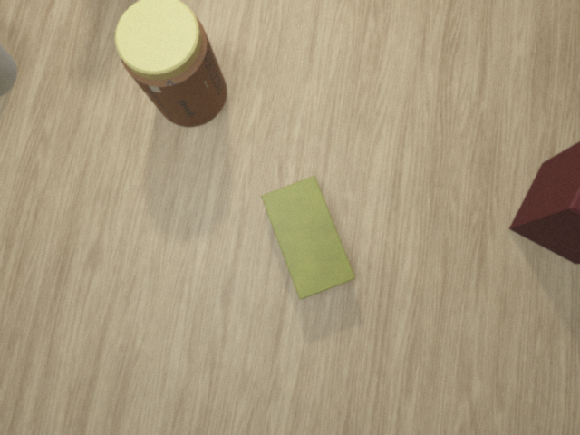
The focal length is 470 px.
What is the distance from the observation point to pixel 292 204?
18.71 inches

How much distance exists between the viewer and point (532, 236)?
0.483m

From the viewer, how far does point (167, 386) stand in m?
0.489

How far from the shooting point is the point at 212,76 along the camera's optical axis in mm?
466

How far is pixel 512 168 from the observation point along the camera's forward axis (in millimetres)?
510

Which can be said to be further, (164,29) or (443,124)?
(443,124)

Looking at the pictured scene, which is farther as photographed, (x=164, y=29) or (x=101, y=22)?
(x=101, y=22)

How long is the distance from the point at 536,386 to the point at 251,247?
1.048 feet

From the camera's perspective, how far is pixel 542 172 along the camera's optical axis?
19.32 inches

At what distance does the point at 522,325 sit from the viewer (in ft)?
1.586

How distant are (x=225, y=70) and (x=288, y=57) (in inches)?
2.92

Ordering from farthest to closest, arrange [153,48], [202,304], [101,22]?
[101,22]
[202,304]
[153,48]

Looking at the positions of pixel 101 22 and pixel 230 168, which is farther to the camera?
pixel 101 22

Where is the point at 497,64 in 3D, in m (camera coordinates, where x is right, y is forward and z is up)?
(0.233, 0.530, 0.171)

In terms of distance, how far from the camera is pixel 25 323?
507mm

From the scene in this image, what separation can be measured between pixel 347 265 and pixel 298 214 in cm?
7.0

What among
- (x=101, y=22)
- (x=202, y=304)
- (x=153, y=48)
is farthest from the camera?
(x=101, y=22)

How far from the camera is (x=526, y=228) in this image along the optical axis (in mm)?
470

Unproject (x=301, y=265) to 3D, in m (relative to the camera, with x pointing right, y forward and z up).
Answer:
(0.011, 0.465, -0.048)

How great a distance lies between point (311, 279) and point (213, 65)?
229 millimetres

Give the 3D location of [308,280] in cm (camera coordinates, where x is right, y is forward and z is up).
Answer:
(1.8, 46.2, -6.1)

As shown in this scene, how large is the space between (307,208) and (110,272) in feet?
0.740

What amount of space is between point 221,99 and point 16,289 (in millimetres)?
303
